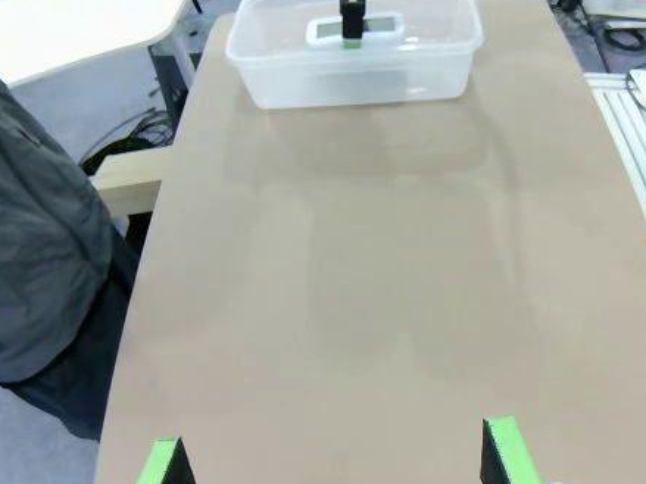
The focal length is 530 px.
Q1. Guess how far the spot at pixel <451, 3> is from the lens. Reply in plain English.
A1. The spot at pixel <451, 3> sits 72.8 cm from the camera.

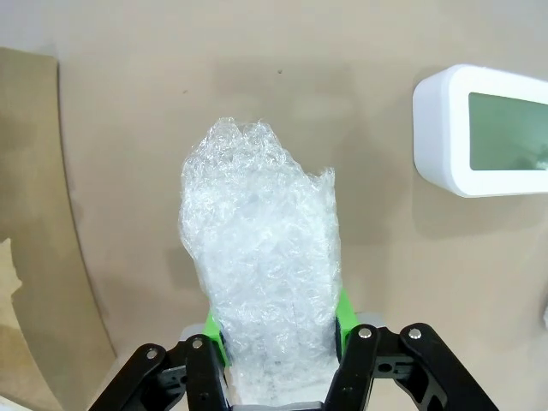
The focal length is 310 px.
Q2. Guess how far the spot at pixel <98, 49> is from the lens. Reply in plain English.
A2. The spot at pixel <98, 49> sits 16.3 cm from the camera.

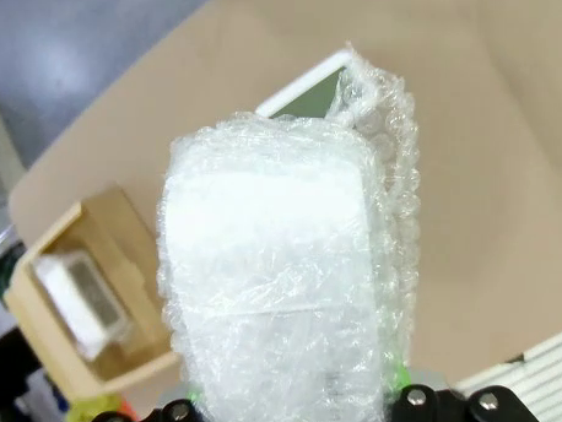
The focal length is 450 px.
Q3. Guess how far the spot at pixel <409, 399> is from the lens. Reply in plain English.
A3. The spot at pixel <409, 399> sits 10.0 cm from the camera.

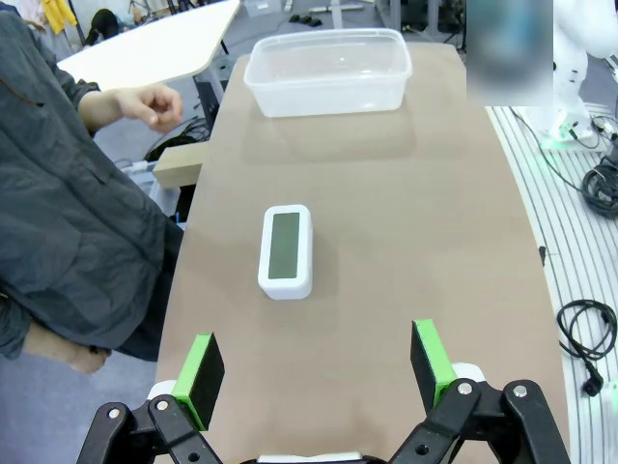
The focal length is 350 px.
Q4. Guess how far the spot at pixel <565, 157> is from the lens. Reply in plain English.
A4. The spot at pixel <565, 157> sits 73.1 cm from the camera.

